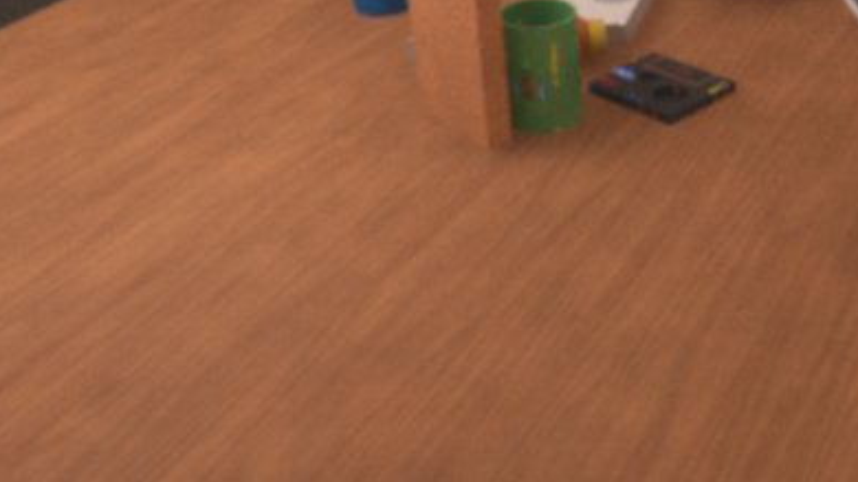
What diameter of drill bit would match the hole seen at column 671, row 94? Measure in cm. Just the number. 3.1
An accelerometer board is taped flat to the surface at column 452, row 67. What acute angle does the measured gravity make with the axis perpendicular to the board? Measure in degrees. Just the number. 90
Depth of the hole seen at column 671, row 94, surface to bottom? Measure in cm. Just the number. 0.8
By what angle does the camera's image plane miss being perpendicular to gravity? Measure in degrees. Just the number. 57
